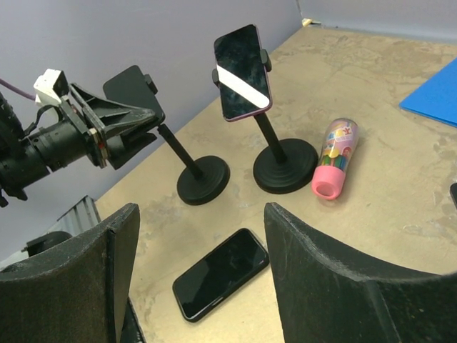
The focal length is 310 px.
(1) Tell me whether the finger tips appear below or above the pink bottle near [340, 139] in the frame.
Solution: Below
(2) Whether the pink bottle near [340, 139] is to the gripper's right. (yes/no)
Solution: Yes
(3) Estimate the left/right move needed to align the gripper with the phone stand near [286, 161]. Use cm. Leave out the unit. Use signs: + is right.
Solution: +13.8
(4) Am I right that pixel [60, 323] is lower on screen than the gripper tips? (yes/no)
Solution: Yes
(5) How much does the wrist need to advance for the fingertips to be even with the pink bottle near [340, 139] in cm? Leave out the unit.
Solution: 24.8
